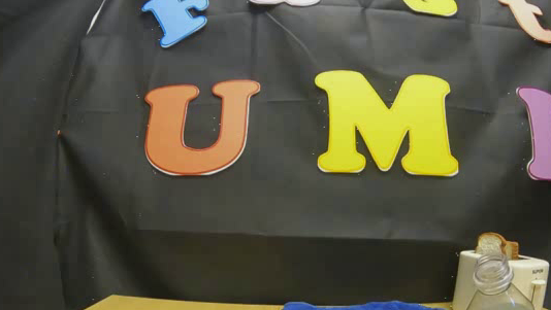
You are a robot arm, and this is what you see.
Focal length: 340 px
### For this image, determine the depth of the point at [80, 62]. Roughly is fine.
0.97 metres

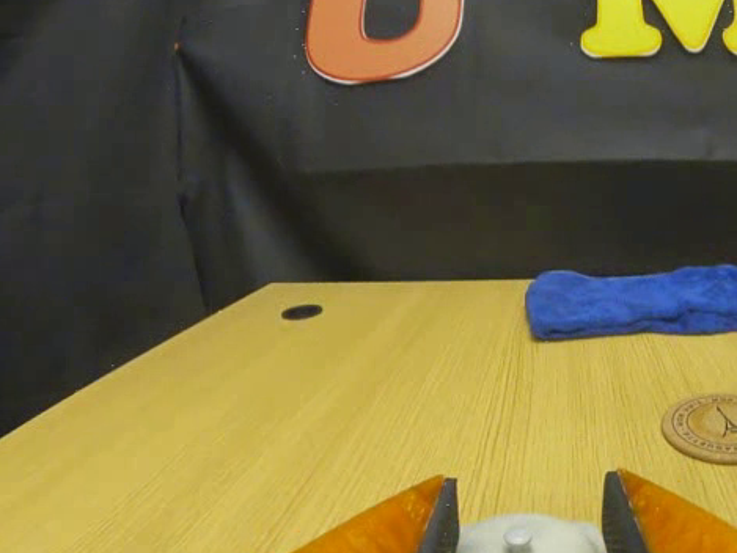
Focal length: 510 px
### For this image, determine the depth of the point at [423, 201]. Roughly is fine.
0.73 metres

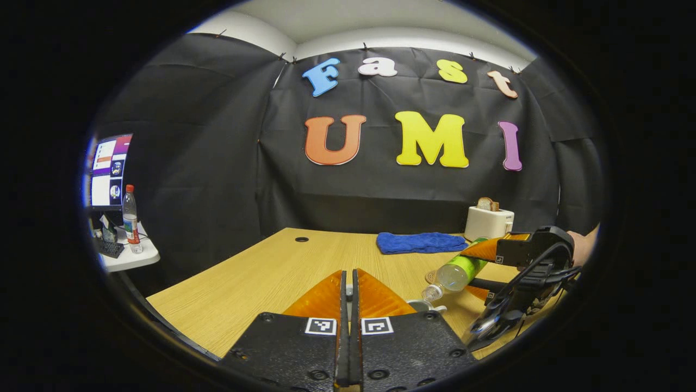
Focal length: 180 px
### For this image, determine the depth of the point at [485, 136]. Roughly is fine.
0.62 metres

